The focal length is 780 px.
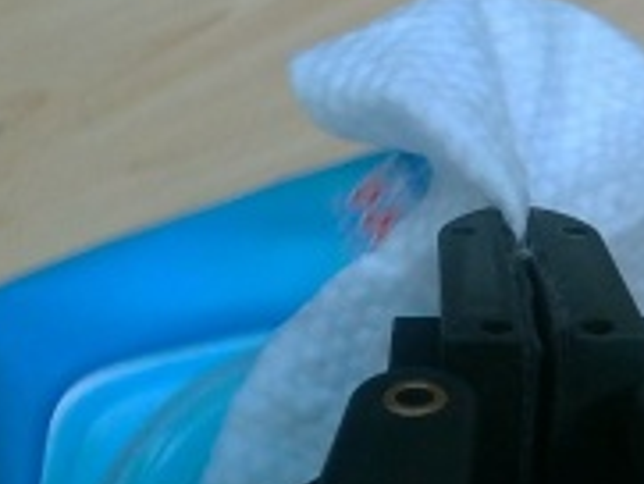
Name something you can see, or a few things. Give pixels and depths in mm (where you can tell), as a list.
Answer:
- white wet wipe [560, 90]
- blue wipe pack [115, 304]: 162 mm

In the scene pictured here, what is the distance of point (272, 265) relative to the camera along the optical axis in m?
0.160

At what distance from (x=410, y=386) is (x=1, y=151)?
0.246 metres

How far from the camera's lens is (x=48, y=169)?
27.8 centimetres

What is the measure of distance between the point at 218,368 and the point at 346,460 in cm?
8.8

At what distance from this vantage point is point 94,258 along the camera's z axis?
173 mm

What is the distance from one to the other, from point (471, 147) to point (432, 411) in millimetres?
60

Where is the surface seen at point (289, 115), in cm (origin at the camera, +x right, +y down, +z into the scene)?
(-1.0, -4.3, 26.8)

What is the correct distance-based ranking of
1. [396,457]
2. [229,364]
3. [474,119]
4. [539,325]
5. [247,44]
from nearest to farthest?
[396,457] → [539,325] → [474,119] → [229,364] → [247,44]

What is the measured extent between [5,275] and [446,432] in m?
0.218

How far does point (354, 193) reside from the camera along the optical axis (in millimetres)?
168

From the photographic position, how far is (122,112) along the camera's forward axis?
11.25 inches

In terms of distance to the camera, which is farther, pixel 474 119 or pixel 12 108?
pixel 12 108

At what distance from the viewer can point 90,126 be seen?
0.933 feet

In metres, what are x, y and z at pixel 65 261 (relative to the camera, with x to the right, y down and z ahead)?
(-0.054, 0.004, 0.176)

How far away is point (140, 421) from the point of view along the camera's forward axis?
0.478 feet

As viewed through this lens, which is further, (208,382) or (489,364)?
(208,382)

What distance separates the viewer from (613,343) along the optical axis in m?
0.075
